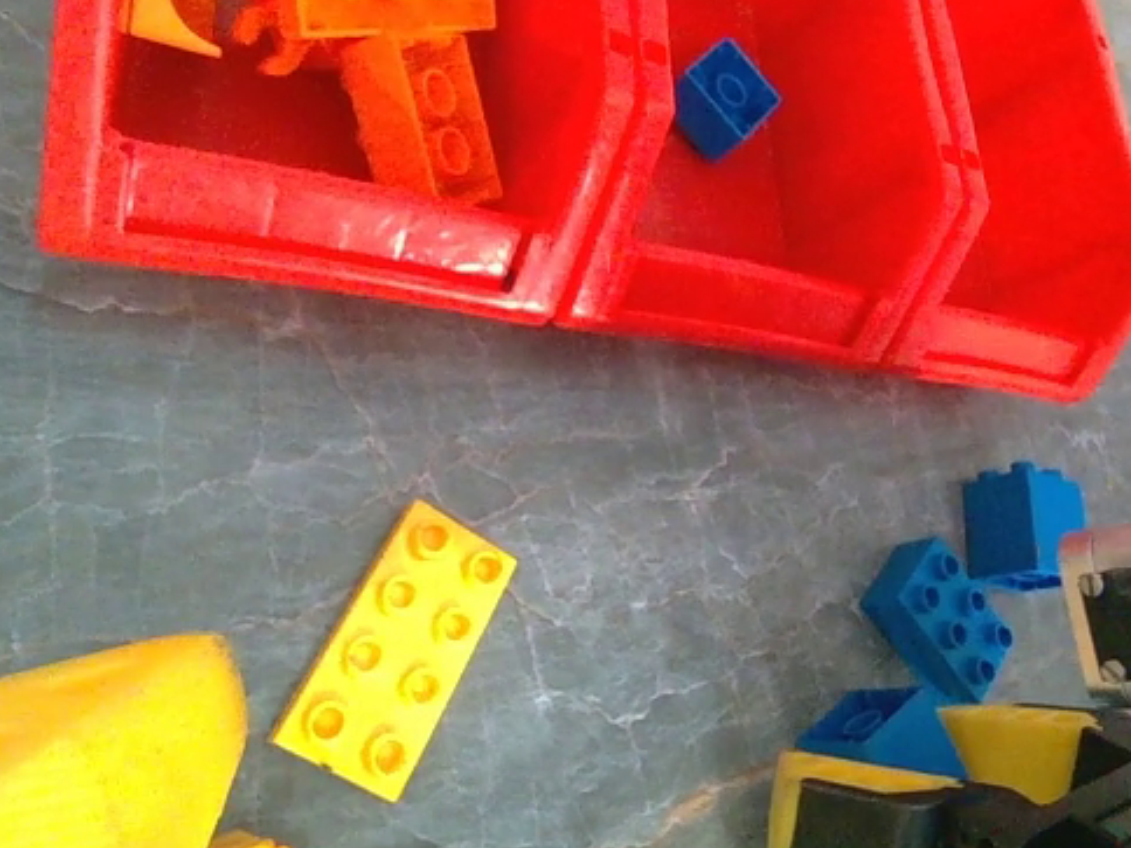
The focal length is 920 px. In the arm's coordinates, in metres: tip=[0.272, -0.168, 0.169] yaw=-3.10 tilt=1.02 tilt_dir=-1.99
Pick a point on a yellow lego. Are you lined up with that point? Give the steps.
Yellow lego: pixel (361, 720)
Where the gripper would land if lowered vertically: (307, 718)
Gap right in the picture ~ 0.012 m
Gap up in the picture ~ 0.000 m
Picture right, in the arm's axes = (cos(yaw), sin(yaw)) = (cos(-3.10), sin(-3.10)) = (-0.999, -0.042)
Picture up, in the arm's axes = (-sin(yaw), cos(yaw)) = (0.042, -0.999)
Move = gap right * picture right + gap up * picture up = 0.012 * (-0.999, -0.042) + 0.000 * (0.042, -0.999) = (-0.012, -0.001) m
Target = tip + move = (0.272, -0.168) + (-0.012, -0.001) = (0.260, -0.169) m
Length of the move = sqrt((-0.012)**2 + (-0.001)**2) = 0.012 m
Lined up (within 0.02 m)? 0.012 < 0.02, so yes
